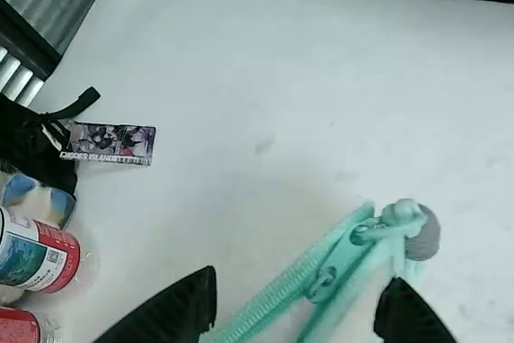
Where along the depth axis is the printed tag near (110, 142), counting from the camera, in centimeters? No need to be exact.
49 cm.

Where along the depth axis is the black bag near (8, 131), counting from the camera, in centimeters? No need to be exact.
44 cm.

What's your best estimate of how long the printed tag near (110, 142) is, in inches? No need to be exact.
4 in.

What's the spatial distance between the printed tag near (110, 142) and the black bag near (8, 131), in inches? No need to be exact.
4 in.

